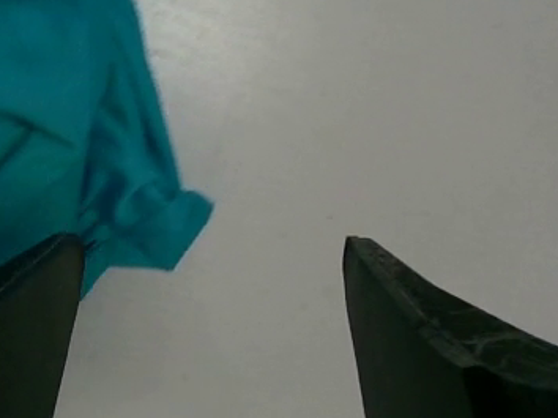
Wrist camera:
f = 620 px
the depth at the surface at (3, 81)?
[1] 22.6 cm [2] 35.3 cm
[1]
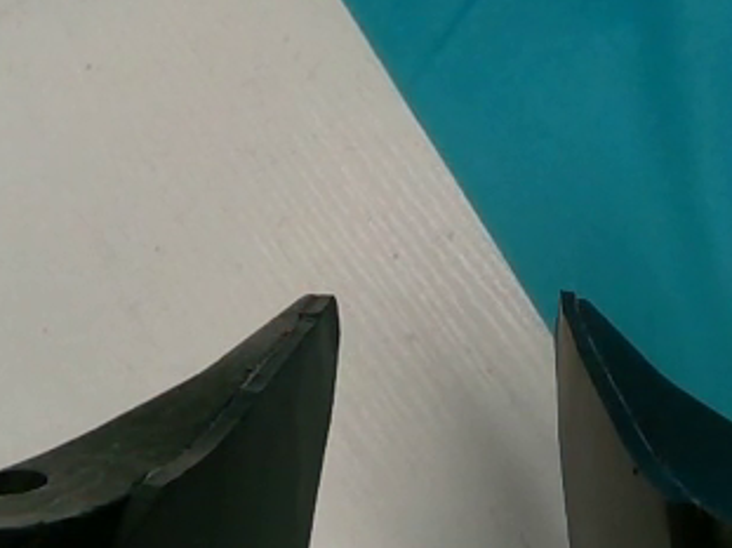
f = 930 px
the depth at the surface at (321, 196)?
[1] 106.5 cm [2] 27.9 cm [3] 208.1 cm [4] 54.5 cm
[2]
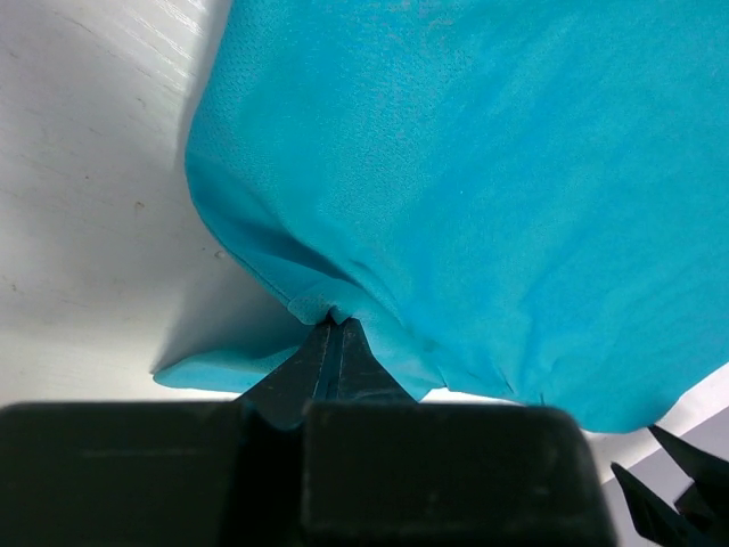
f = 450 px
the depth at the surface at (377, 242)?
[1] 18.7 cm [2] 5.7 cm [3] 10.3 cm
[1]
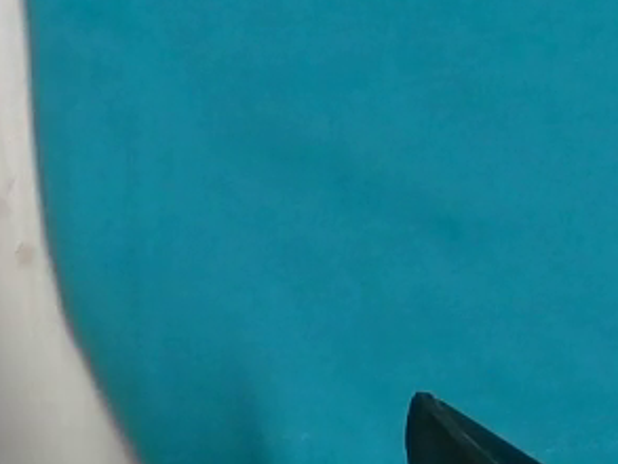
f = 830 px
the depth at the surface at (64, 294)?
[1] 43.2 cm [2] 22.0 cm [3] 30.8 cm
[2]
